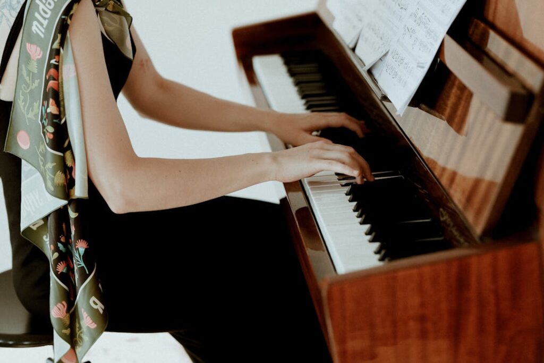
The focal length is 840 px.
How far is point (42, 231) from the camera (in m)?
1.533
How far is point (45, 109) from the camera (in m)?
1.431
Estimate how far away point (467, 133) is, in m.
1.302
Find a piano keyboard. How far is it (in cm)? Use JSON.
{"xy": [338, 195], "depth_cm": 150.7}
